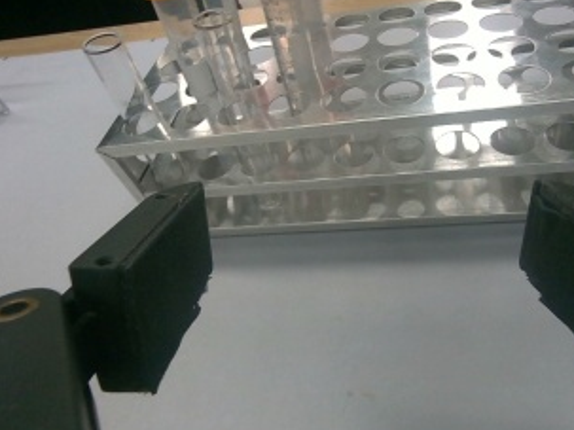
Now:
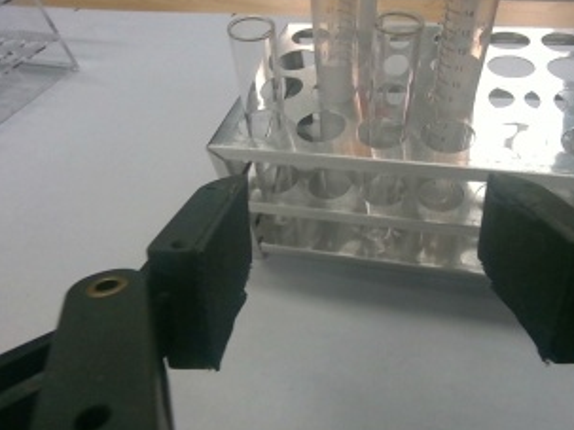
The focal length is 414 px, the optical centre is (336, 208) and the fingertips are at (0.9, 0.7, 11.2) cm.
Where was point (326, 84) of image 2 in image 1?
[193, 80]
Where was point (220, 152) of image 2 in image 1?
[111, 151]
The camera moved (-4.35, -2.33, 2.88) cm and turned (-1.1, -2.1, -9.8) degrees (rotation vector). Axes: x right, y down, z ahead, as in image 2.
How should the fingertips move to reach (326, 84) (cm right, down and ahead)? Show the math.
In image 1: (193, 80)
Lens distortion: small
With the camera's turn undone = (193, 80) rotated by (1.1, 2.1, 9.8) degrees = (233, 52)
Shift in x = 233 − 326 = -93 px
Pixels from centre = 233 − 336 = -103 px
Depth = (focal length × move right − pixels from centre × move ahead) ÷ shift = (414 × (-4.35) − (-103) × 2.88) ÷ (-93) = (-1800.9 − (-296.64)) ÷ (-93) = -1504.26 ÷ (-93) = 16.2 cm
Right of the camera = (x − centre x) × depth ÷ focal length = (326 − 336) × 16.2 ÷ 414 = -0.4 cm
Down from the camera = (y − centre y) × depth ÷ focal length = (84 − 208) × 16.2 ÷ 414 = -4.9 cm
From the fingertips = (right, down, depth) − fingertips = (-0.4, -4.9, 16.2) − (0.9, 0.7, 11.2) = (-1.3, -5.6, 5.0) cm
Would the fingertips close on that exact spot? no
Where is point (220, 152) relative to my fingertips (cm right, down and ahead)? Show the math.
In image 1: (111, 151)
Lens distortion: small
With the camera's turn undone = (111, 151) rotated by (1.1, 2.1, 9.8) degrees = (143, 108)
Shift in x = 143 − 220 = -77 px
Pixels from centre = 143 − 336 = -193 px
Depth = (focal length × move right − pixels from centre × move ahead) ÷ shift = (414 × (-4.35) − (-193) × 2.88) ÷ (-77) = (-1800.9 − (-555.84)) ÷ (-77) = -1245.06 ÷ (-77) = 16.2 cm
Right of the camera = (x − centre x) × depth ÷ focal length = (220 − 336) × 16.2 ÷ 414 = -4.5 cm
Down from the camera = (y − centre y) × depth ÷ focal length = (152 − 208) × 16.2 ÷ 414 = -2.2 cm
From the fingertips = (right, down, depth) − fingertips = (-4.5, -2.2, 16.2) − (0.9, 0.7, 11.2) = (-5.4, -2.9, 5.0) cm
Would the fingertips close on that exact spot? no
